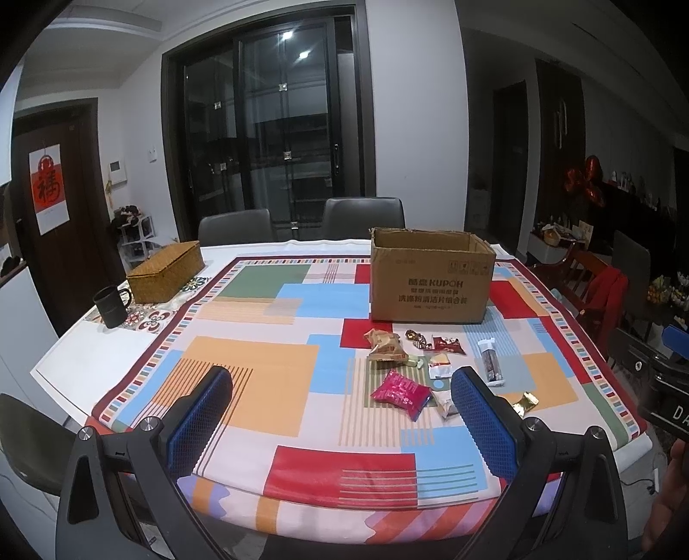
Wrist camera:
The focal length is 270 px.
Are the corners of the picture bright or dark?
Dark, especially the upper corners.

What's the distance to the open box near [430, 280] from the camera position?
0.45 meters

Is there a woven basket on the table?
Yes, on the left side.

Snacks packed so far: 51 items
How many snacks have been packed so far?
51 items

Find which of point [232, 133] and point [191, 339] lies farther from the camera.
Point [232, 133]

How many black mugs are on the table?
There is one black mug on the table.

